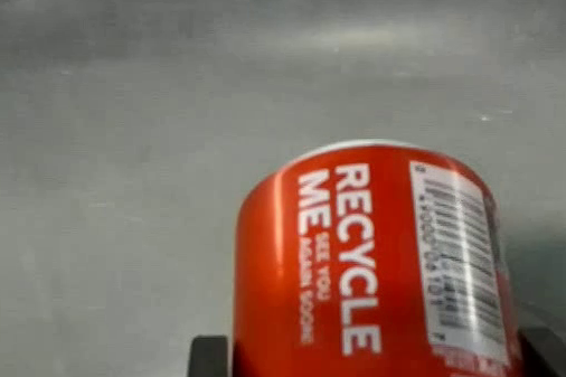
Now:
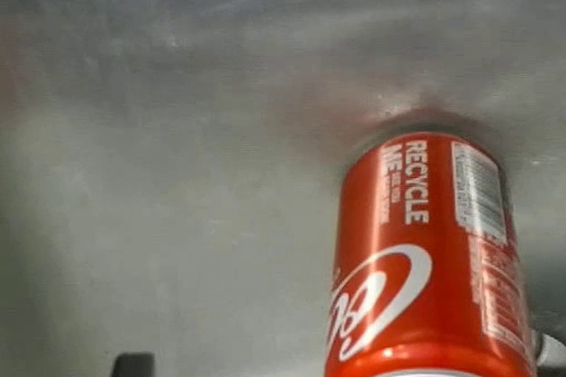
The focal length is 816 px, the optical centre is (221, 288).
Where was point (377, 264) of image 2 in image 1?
moved
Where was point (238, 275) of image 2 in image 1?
[132, 270]
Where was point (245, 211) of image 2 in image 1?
[133, 191]
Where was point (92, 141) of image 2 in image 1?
out of view
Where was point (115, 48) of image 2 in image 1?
out of view
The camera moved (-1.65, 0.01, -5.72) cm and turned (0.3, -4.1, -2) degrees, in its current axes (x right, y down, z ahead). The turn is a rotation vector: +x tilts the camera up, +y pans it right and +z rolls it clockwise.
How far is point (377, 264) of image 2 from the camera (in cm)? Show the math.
Match in image 1: it moved, so can't triangulate
Estimated depth: about 22.7 cm
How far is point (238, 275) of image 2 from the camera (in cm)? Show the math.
Match in image 1: (132, 270)
Lens distortion: small
Corrected for the turn = (132, 270) rotated by (-0.3, 4.1, 2) degrees = (191, 272)
Disparity in x = 191 - 238 = -47 px
Pixels from centre = 191 - 221 = -30 px
Depth = (focal length * move right - pixels from centre * move ahead) / disparity = (816 * (-1.65) - (-30) * (-5.72)) / (-47) = (-1346.4 - 171.6) / (-47) = -1518 / (-47) = 32.3 cm
